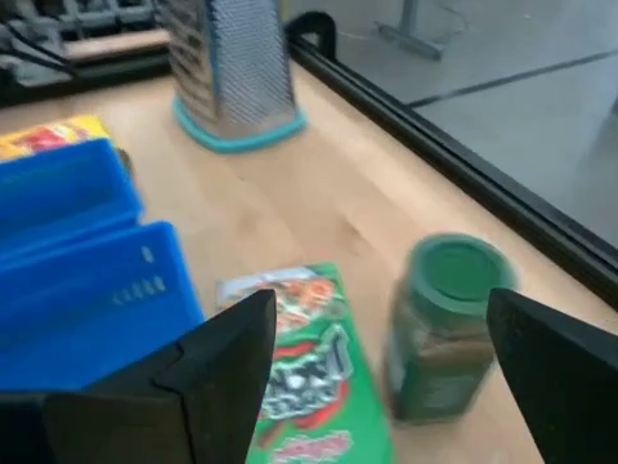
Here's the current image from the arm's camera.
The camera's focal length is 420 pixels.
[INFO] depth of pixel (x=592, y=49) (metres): 2.78
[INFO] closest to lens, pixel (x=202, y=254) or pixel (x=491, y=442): pixel (x=491, y=442)
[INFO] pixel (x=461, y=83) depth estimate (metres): 2.44
